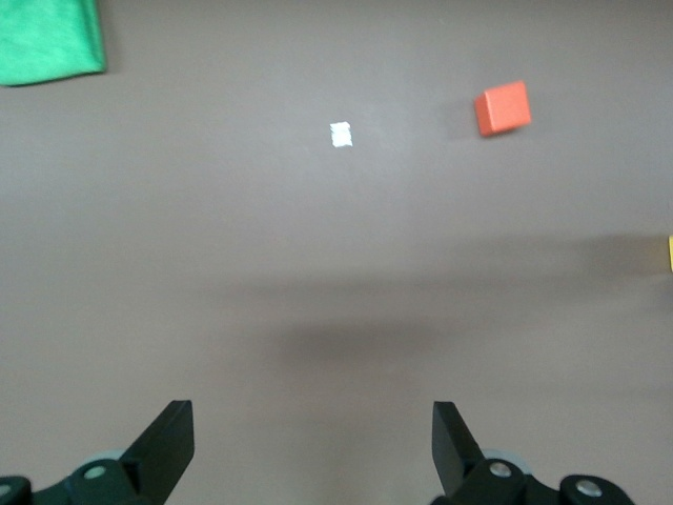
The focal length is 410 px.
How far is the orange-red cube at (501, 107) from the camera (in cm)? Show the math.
True size ≈ 5.2 cm
Edge pixels: (496, 87), (508, 129)
Size in the image = √((508 − 496)² + (129 − 87)²) = 44 px
Depth = focal length × true size / size in the image = 410 × 5.2 / 44 = 48.5 cm
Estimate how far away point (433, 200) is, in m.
0.57
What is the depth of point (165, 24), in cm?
54.3
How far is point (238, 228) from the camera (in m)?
0.58
